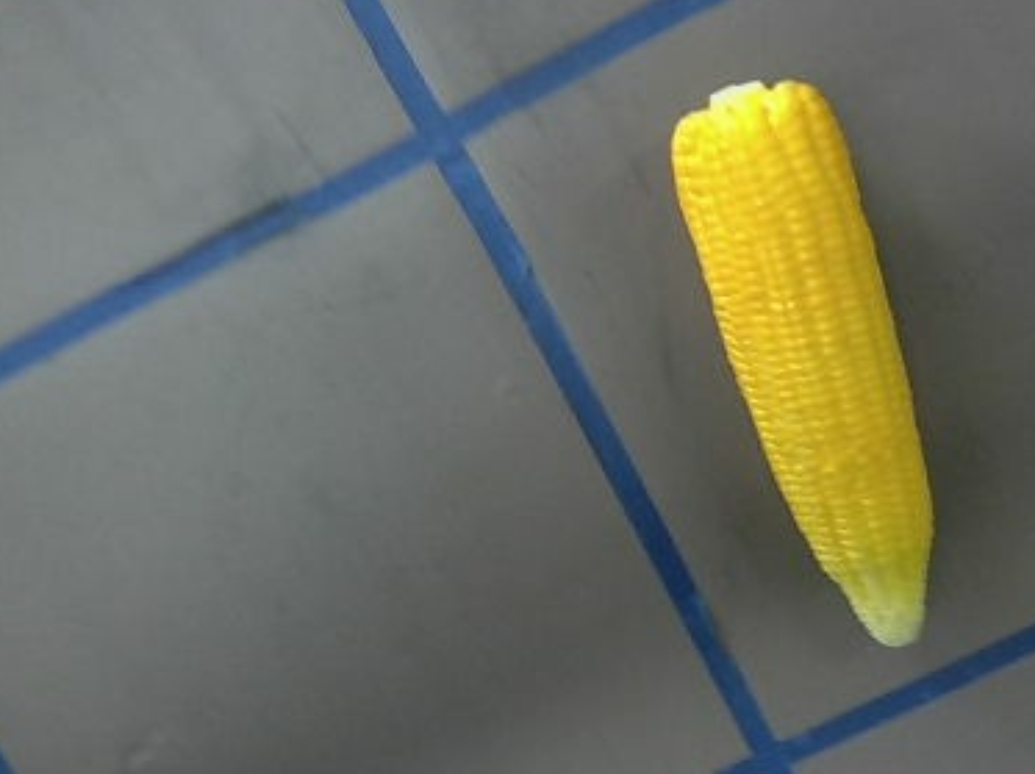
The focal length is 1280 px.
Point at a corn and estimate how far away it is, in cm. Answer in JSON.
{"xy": [764, 176], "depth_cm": 35.7}
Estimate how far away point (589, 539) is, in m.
0.427
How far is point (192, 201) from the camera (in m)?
0.403
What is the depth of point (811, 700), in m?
0.440
